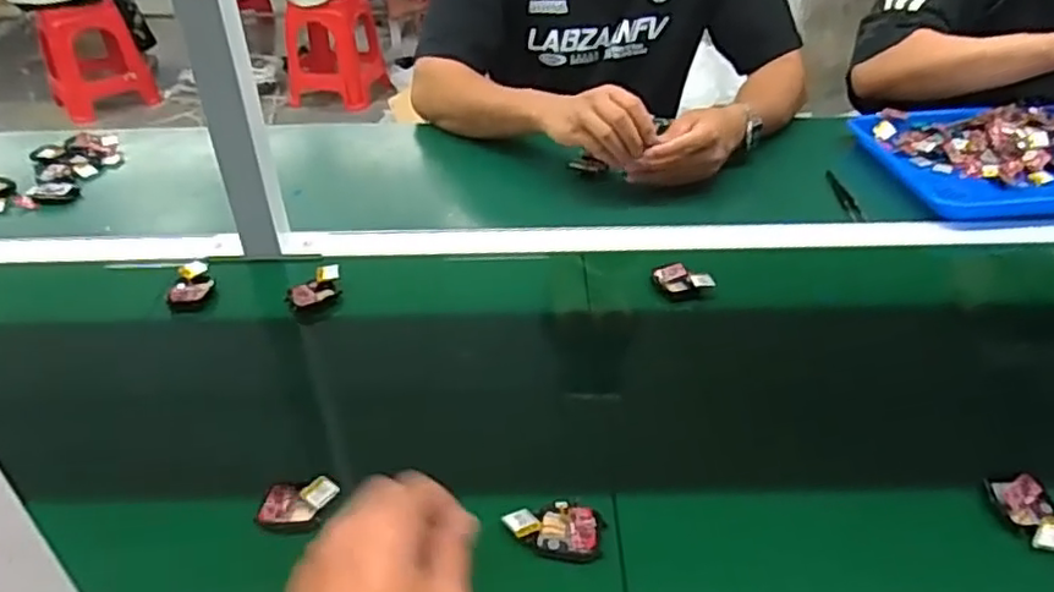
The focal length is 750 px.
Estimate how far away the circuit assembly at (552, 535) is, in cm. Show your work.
Endpoints: (500, 519), (601, 536)
Actual span ≈ 6.6 cm
Span in pixels = √((601 - 500)² + (536 - 519)²) = 102 px
Distance = focal length · actual span / span in pixels = 750 · 6.6 / 102 = 48.5 cm
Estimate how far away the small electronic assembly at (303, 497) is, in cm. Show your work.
Endpoints: (258, 510), (339, 493)
Actual span ≈ 5.6 cm
Span in pixels = √((339 - 258)² + (510 - 493)²) = 83 px
Distance = focal length · actual span / span in pixels = 750 · 5.6 / 83 = 50.6 cm
